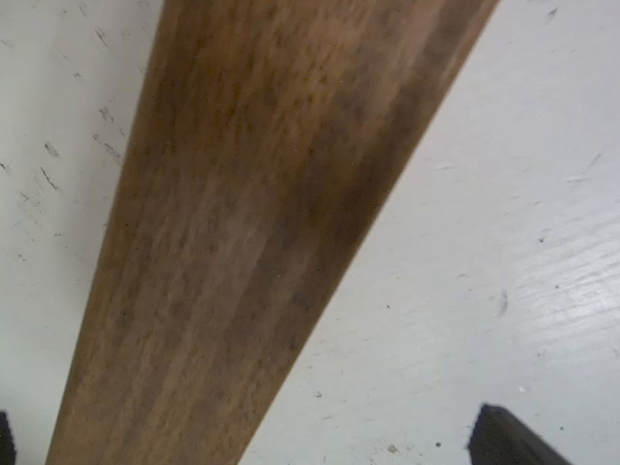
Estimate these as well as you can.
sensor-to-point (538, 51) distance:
0.140 m
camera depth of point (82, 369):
0.107 m
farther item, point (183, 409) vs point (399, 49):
point (183, 409)
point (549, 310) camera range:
0.177 m
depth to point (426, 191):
0.165 m
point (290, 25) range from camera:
0.069 m
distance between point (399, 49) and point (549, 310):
0.133 m
